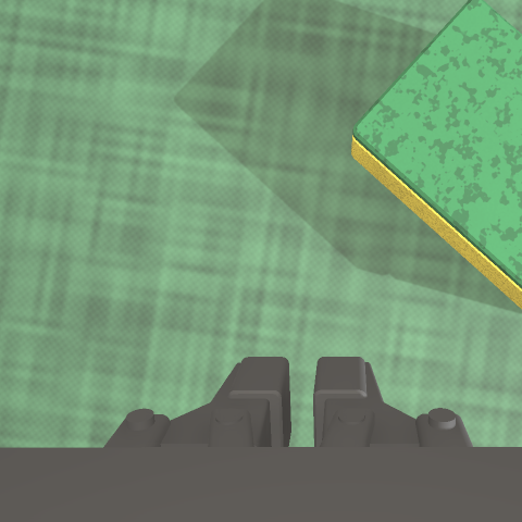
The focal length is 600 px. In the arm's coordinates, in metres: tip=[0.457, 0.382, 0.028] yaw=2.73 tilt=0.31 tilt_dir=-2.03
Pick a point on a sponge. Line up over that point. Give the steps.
Sponge: pixel (516, 164)
Where the gripper would land: (317, 353)
Error right in the picture ~ 0.060 m
Error up in the picture ~ 0.059 m
Picture right, in the arm's axes = (cos(yaw), sin(yaw)) = (cos(2.73), sin(2.73)) = (-0.916, 0.400)
Picture up, in the arm's axes = (-sin(yaw), cos(yaw)) = (-0.400, -0.916)
Move = error right * picture right + error up * picture up = 0.060 * (-0.916, 0.400) + 0.059 * (-0.400, -0.916) = (-0.079, -0.030) m
New position = tip + move = (0.457, 0.382) + (-0.079, -0.030) = (0.378, 0.352) m
Distance to move = sqrt((-0.079)**2 + (-0.030)**2) = 0.085 m
Already lined up (within 0.02 m)? 0.085 >= 0.02, so no
